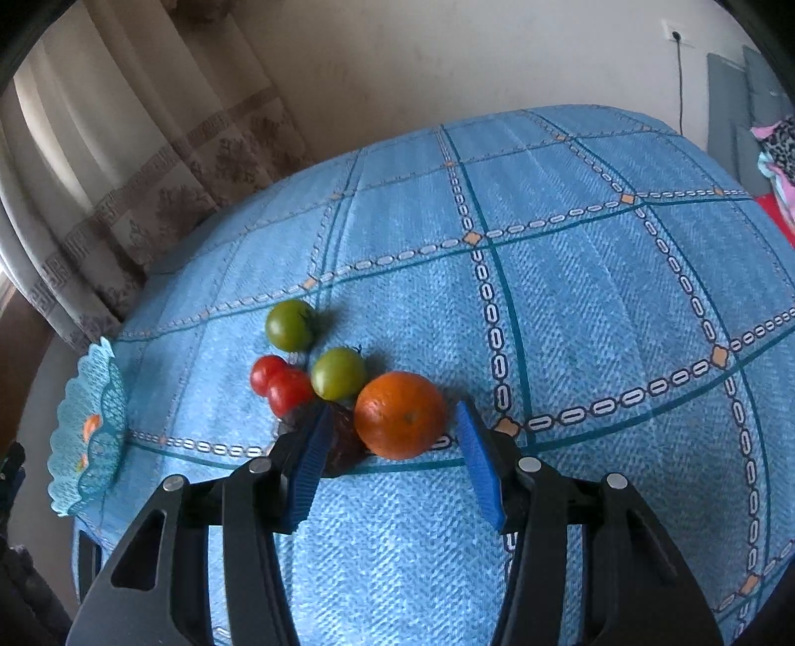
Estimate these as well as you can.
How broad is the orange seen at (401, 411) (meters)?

~0.036 m

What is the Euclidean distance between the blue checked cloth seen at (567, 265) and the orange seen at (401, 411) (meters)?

~0.129 m

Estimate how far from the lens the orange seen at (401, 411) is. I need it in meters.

~0.111 m

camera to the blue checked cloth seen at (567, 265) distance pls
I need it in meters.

~0.158 m

